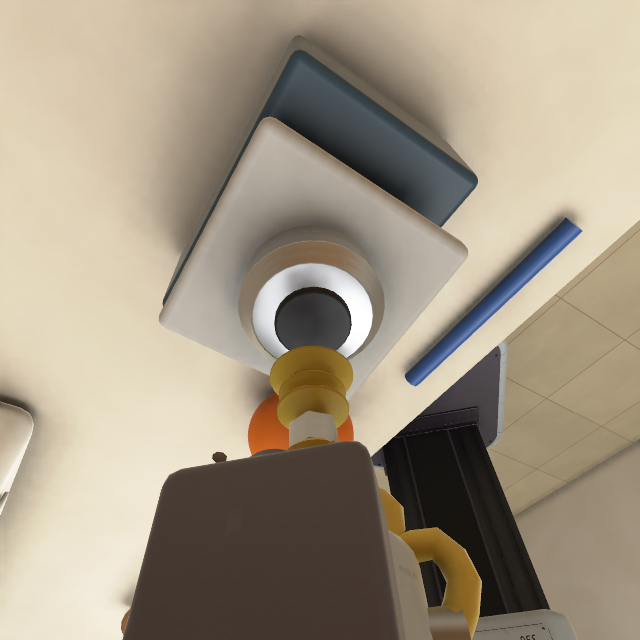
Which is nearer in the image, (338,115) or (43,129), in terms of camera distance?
(338,115)

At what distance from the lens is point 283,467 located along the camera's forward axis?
0.208 feet

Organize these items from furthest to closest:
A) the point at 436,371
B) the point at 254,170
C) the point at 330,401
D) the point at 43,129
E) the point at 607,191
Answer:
the point at 436,371 → the point at 607,191 → the point at 43,129 → the point at 254,170 → the point at 330,401

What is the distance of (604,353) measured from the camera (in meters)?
1.578

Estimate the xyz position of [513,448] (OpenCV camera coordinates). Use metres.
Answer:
(0.819, 0.544, 1.900)

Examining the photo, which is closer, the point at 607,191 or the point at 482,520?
the point at 607,191

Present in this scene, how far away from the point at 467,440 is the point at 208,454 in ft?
3.677

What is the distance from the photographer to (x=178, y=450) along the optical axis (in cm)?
36.4

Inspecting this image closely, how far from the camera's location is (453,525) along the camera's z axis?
1147mm

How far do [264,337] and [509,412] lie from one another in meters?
1.804

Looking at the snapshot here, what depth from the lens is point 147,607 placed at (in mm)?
53

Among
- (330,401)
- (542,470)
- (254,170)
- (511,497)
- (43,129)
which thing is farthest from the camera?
(511,497)

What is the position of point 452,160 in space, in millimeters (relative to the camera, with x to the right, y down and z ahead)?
(53, -64, 180)

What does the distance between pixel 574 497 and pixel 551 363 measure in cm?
84.7

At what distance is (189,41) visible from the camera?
0.192m

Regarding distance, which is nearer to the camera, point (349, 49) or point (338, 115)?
point (338, 115)

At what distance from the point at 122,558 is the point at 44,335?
306 millimetres

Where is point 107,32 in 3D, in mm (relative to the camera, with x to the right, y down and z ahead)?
(-89, -121, 189)

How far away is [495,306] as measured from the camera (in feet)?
0.895

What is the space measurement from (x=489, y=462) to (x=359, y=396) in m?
1.082

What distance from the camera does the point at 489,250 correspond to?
0.262 meters

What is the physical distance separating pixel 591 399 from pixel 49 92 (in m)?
1.962

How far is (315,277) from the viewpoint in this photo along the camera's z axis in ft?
0.476
